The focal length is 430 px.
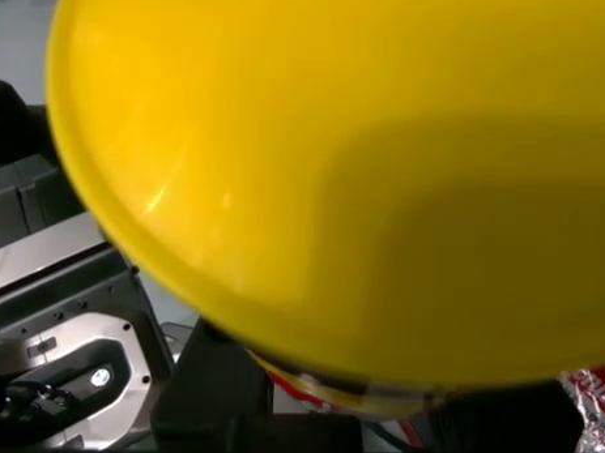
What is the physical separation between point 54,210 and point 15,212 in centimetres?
4.4

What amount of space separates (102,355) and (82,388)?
0.04 m

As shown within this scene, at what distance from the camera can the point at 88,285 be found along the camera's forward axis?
46.3 cm

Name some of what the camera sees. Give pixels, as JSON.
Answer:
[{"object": "yellow lid", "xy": [413, 178]}]

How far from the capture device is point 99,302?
0.46 meters

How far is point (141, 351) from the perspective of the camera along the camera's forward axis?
42.2 centimetres

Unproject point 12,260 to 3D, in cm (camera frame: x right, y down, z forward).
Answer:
(-30.5, 3.6, 45.4)

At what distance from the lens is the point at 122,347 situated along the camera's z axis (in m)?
0.41

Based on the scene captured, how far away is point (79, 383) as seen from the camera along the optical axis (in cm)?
42.2

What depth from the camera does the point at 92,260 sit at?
463mm

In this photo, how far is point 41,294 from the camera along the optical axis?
45.1cm

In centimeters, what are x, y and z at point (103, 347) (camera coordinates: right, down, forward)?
(-19.0, 11.7, 41.3)

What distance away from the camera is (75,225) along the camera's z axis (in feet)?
1.55

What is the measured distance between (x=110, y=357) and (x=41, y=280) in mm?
118

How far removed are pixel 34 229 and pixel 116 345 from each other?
170mm
